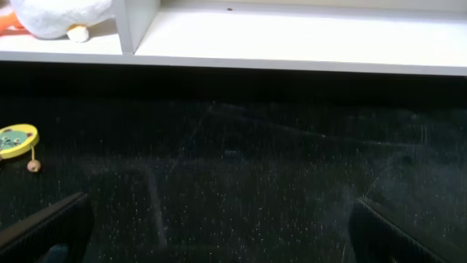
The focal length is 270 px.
Input: Should the hand be moved left or right to match up with the rattle located at [8, 144]?
(A) right
(B) left
Output: (B) left
Input: Compute the distance along the gripper's forward axis from the finger tips to the rattle located at [8, 144].
(A) 29.2 centimeters
(B) 16.2 centimeters
Output: (B) 16.2 centimeters
